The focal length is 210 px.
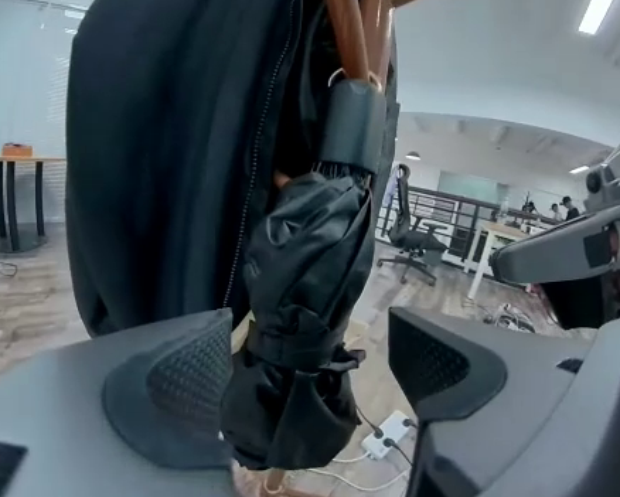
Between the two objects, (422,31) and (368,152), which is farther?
(422,31)

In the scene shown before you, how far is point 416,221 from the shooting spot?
2.45 metres

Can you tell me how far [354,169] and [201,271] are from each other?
0.14 m

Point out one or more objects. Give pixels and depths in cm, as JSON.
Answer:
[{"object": "umbrella", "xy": [300, 306], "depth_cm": 12.2}]

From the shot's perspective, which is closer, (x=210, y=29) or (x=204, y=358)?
(x=204, y=358)

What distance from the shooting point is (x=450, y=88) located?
2242 millimetres

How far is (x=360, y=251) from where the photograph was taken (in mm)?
118

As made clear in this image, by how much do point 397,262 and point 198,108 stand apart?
251.6 centimetres

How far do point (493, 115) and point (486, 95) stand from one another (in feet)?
1.01

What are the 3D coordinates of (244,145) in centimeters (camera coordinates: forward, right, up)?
(14.0, -4.9, 7.5)

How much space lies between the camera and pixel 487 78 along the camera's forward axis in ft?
6.12

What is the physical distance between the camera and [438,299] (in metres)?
1.75

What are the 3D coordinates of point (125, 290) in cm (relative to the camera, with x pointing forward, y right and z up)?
(14.1, -14.6, -3.9)

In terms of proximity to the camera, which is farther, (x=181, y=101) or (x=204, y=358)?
(x=181, y=101)

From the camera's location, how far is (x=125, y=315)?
148mm

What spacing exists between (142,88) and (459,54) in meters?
3.98

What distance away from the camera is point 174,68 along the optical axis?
9.3cm

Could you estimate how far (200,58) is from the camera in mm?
97
